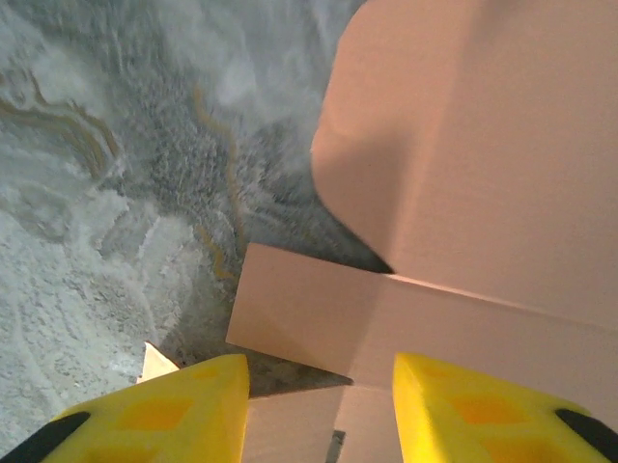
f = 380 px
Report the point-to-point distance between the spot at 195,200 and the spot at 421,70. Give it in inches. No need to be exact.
3

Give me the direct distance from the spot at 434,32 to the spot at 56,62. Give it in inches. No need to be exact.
5

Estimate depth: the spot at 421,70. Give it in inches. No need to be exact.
5

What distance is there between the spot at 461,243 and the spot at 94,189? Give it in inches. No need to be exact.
5

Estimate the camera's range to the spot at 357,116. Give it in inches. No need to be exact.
5

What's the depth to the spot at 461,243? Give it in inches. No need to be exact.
5

